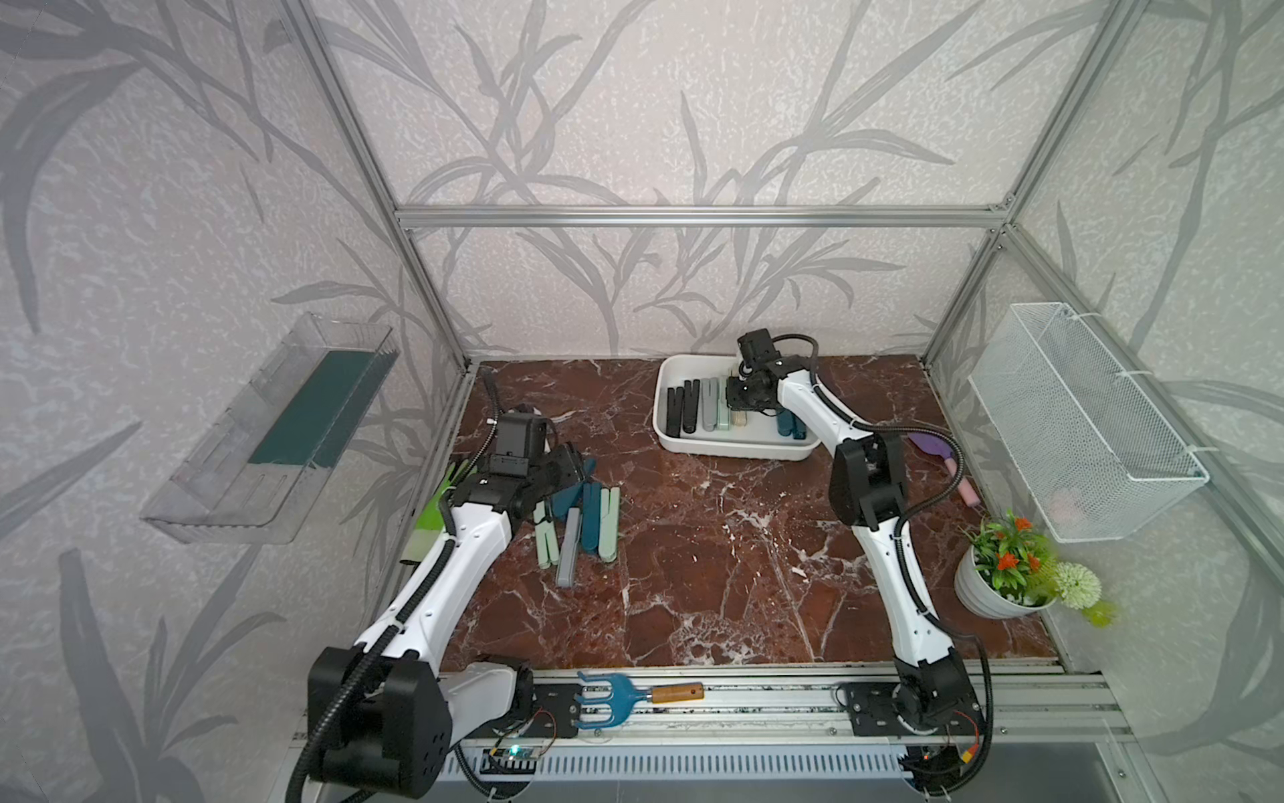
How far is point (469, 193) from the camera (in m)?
0.940
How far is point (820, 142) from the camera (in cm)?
87.6
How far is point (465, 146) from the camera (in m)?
0.876
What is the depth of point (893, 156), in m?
0.900
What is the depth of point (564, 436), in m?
1.088
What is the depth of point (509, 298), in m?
1.130
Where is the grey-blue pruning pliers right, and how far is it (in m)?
(710, 389), 1.137 m
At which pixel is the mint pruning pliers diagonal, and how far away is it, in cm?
(726, 417), 107.6 cm
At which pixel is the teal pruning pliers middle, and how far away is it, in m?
(592, 492), 0.969 m
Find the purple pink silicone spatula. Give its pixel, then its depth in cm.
(929, 444), 104.8 cm
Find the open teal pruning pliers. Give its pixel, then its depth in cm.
(588, 494), 96.8 cm
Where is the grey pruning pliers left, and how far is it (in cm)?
(566, 571), 86.5 cm
